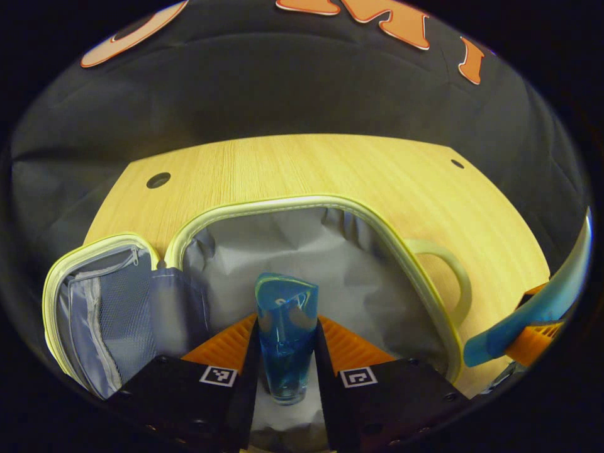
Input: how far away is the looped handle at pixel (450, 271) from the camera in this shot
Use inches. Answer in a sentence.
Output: Along the camera's viewing axis, the looped handle at pixel (450, 271) is 10.2 inches out.
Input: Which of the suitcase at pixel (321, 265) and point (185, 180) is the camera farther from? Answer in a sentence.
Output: In this photo, of the suitcase at pixel (321, 265) and point (185, 180), the more distant one is point (185, 180).
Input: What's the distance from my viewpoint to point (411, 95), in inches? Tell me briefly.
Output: The photo places point (411, 95) at a depth of 15.8 inches.
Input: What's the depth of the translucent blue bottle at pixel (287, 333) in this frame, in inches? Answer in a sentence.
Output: The translucent blue bottle at pixel (287, 333) sits 4.1 inches from the camera.
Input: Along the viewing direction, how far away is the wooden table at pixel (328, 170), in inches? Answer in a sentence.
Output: The depth of the wooden table at pixel (328, 170) is 16.1 inches.
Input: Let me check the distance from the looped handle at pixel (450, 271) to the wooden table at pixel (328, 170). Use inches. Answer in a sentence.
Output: A string stretched from the looped handle at pixel (450, 271) to the wooden table at pixel (328, 170) would measure 12.8 inches.
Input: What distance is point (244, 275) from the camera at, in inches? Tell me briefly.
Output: Point (244, 275) sits 8.8 inches from the camera.
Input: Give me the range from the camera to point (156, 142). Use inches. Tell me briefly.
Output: Point (156, 142) lies at roughly 14.4 inches from the camera.
